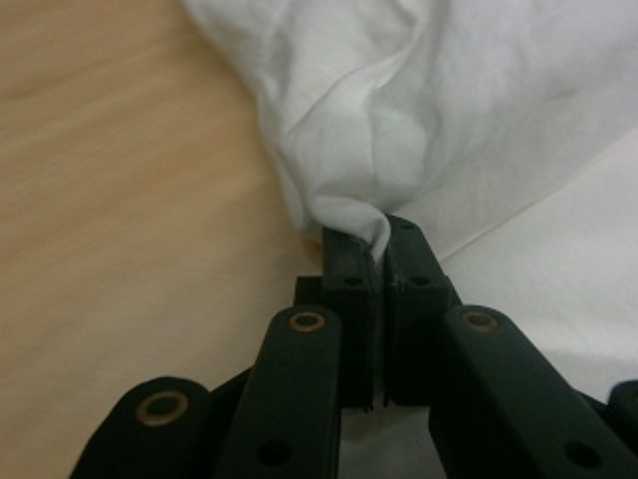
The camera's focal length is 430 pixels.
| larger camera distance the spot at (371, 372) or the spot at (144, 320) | The spot at (144, 320). |
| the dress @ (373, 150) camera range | 116 millimeters. |
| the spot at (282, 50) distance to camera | 142 millimeters. |
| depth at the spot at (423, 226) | 107 millimeters. |
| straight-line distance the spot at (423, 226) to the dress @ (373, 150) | 25 millimeters. |
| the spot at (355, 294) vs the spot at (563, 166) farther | The spot at (563, 166). |
